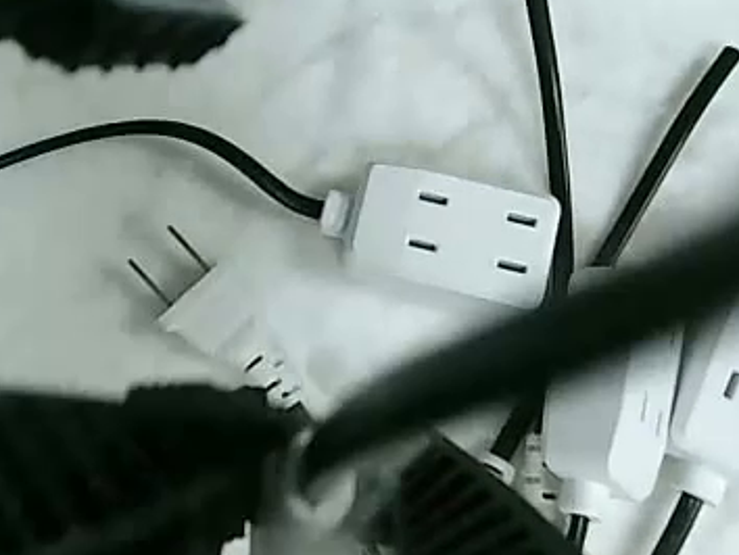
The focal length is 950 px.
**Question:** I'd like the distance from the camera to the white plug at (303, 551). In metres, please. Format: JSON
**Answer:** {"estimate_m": 0.118}

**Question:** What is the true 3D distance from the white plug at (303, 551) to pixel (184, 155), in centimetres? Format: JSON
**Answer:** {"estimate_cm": 15.0}

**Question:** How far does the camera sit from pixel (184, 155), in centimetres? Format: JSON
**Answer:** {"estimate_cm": 24.7}

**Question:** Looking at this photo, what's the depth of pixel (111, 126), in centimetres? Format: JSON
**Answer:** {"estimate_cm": 24.4}

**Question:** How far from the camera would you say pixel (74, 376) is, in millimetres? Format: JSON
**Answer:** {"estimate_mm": 231}

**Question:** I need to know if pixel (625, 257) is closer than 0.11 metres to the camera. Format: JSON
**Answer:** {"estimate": false}

